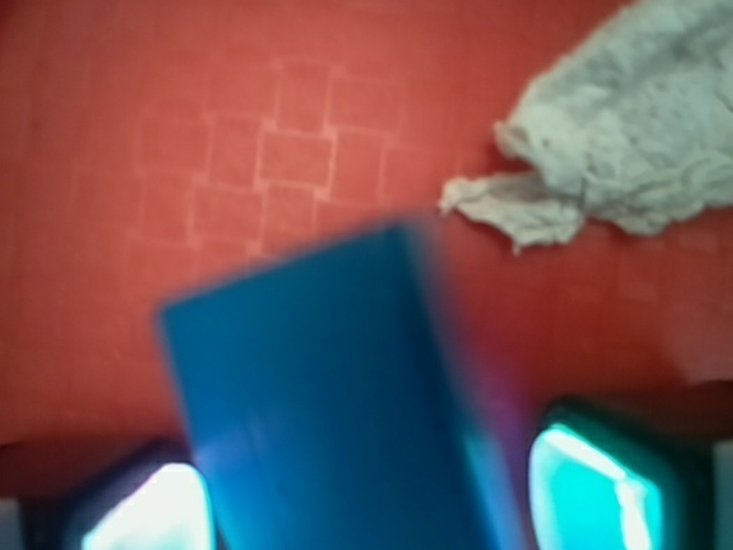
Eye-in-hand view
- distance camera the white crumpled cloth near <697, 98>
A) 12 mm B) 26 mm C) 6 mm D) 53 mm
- D
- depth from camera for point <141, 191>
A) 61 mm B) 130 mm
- A
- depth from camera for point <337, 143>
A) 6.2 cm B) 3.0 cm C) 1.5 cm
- A
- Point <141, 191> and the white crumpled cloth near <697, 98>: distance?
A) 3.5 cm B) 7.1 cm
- B
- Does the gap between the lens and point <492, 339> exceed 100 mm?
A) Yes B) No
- B
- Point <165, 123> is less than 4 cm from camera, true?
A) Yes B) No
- B
